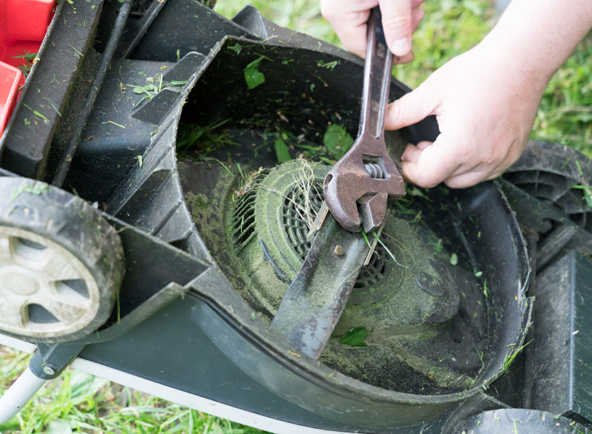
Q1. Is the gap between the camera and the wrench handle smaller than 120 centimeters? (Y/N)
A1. Y

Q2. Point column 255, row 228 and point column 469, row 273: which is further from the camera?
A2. point column 469, row 273

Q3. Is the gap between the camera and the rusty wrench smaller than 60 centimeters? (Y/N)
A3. N

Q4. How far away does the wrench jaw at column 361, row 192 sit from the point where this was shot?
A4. 72.9 centimeters

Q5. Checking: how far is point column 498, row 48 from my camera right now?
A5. 78.5 centimeters

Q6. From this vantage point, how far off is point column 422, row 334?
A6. 79.9 centimeters

